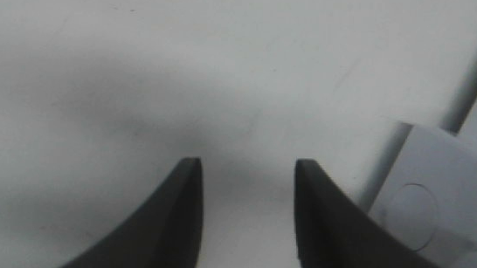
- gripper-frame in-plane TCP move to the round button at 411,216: Right: 9cm, then down: 9cm
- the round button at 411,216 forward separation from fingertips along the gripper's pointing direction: 10cm
